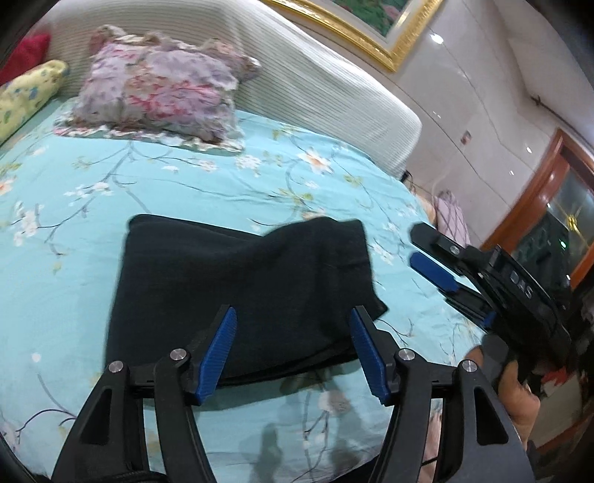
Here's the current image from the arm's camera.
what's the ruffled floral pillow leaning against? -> the bed's covered headboard
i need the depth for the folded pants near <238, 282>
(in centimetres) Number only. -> 16.8
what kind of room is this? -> It looks like a bedroom, with the camera facing a bed.
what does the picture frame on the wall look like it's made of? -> It looks like gold-coloured wood or plastic moulding.
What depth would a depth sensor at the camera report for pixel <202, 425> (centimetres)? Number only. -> 13.1
